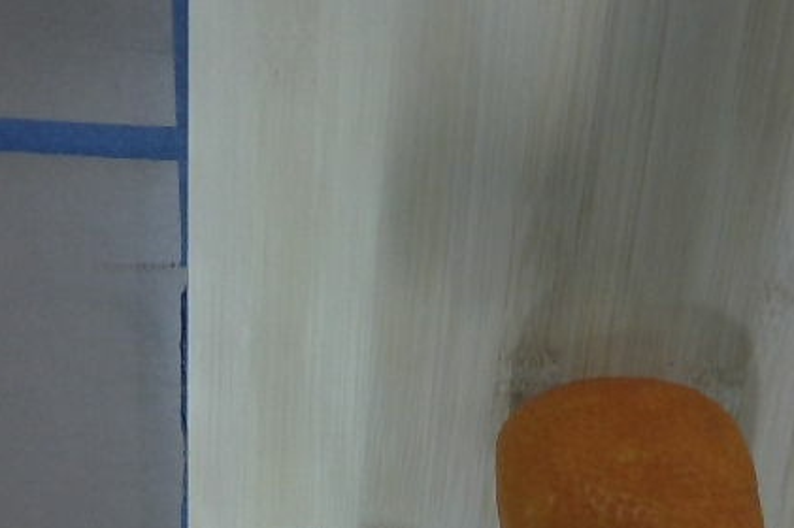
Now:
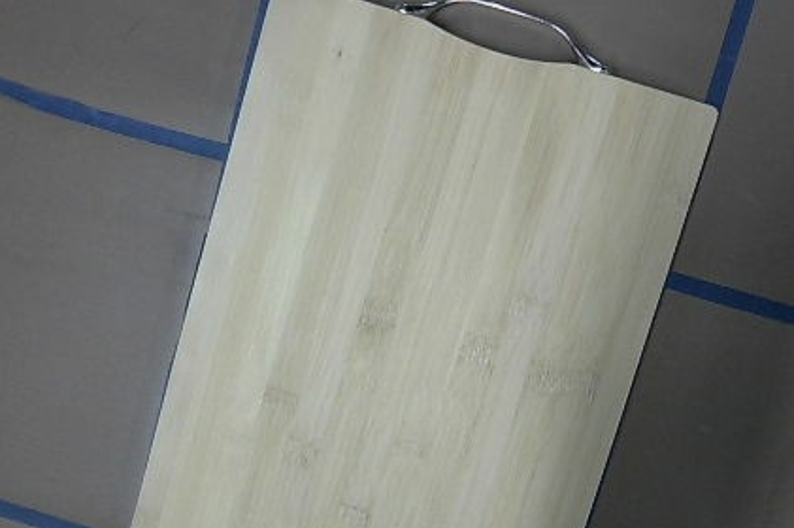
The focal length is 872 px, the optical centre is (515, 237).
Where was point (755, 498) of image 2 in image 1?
out of view
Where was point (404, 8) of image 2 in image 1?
out of view
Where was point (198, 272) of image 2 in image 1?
[191, 369]
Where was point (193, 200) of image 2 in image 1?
[144, 246]
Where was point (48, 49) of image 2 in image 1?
out of view
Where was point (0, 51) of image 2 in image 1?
out of view
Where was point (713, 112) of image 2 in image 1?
out of view
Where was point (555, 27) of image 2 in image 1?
out of view
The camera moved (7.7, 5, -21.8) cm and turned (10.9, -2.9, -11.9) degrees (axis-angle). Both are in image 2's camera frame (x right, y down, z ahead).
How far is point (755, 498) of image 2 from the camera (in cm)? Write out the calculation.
Match in image 1: out of view, so can't triangulate
Depth by eye ≈ 47.9 cm
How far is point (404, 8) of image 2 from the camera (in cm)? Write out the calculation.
Match in image 1: out of view, so can't triangulate
Depth by eye ≈ 45.8 cm
